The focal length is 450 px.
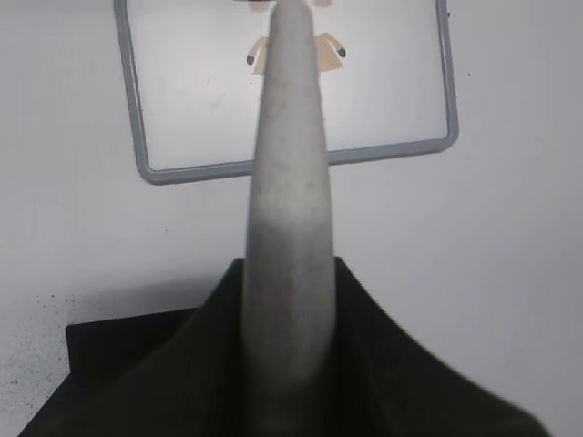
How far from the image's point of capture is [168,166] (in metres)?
0.290

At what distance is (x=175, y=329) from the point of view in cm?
29.9

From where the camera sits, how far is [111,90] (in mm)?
289

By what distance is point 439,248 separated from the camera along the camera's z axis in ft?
1.054

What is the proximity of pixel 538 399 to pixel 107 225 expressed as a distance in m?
0.335

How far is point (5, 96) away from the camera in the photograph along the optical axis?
28.2 centimetres

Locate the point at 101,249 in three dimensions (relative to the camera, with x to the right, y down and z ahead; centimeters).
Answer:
(-12.5, 3.1, 29.3)

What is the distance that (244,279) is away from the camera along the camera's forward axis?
0.311 feet

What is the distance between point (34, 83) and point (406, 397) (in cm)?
30.2

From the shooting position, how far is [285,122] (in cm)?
10.3

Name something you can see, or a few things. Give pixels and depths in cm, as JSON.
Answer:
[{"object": "handle", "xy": [290, 219], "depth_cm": 9.3}]

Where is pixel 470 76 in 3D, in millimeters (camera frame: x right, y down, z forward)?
(125, -88, 317)

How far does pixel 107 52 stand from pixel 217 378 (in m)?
0.273

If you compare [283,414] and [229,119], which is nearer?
[283,414]

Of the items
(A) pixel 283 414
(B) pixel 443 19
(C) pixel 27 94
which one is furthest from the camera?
(B) pixel 443 19

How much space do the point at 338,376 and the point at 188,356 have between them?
0.032 meters

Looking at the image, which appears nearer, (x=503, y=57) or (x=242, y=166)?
(x=242, y=166)

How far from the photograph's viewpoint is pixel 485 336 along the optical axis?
32.9 centimetres
